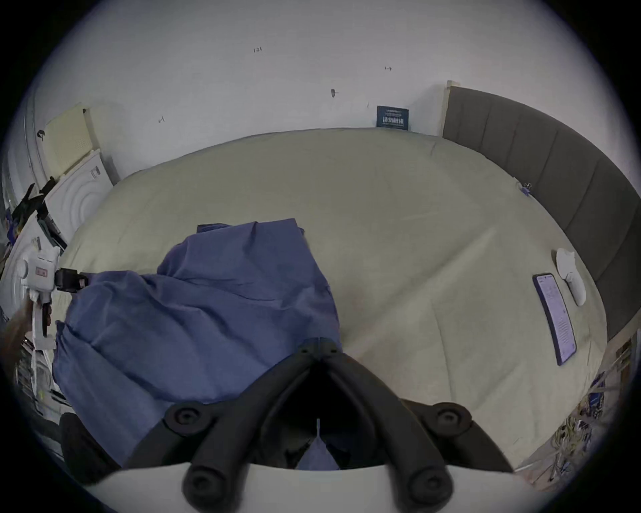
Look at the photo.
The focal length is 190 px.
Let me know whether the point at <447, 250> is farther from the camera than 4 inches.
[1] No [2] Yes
2
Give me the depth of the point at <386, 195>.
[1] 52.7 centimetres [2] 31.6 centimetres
2
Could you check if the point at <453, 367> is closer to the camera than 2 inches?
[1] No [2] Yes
1
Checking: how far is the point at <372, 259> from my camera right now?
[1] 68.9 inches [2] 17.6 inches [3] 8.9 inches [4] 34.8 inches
3
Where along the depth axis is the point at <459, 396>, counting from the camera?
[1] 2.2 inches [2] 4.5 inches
2
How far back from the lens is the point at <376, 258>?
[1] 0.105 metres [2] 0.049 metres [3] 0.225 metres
3
